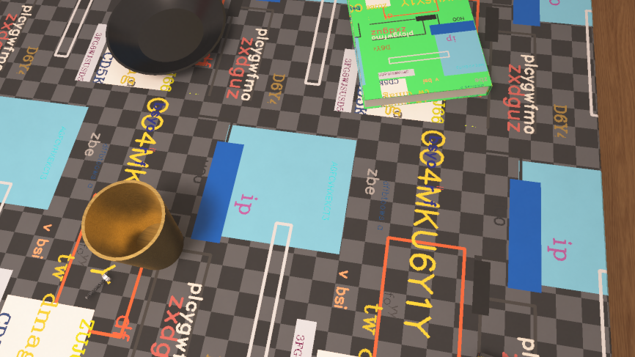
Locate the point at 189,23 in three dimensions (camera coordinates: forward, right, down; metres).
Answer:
(0.642, -0.170, -0.206)

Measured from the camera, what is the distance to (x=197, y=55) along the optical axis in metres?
0.61

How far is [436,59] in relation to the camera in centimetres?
58.0

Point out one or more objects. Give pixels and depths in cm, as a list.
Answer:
- plate (164, 31): 63.9 cm
- bolt (98, 285): 51.0 cm
- cup (132, 226): 51.5 cm

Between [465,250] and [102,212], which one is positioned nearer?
[102,212]

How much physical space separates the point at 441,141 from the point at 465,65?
98mm

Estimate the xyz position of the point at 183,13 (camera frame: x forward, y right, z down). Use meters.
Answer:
(0.649, -0.179, -0.221)

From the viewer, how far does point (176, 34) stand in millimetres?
636

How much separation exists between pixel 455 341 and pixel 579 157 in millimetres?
251

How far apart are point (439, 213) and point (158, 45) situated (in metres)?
0.41

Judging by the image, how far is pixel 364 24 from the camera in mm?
605

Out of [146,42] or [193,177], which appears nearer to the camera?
[193,177]

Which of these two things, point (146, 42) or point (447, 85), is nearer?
point (447, 85)

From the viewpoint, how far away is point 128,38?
631 mm

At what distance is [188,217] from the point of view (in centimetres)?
54.1

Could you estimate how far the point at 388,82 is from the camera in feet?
1.87

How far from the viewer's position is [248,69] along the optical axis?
61.4 centimetres

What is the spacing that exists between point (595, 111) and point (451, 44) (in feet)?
0.60
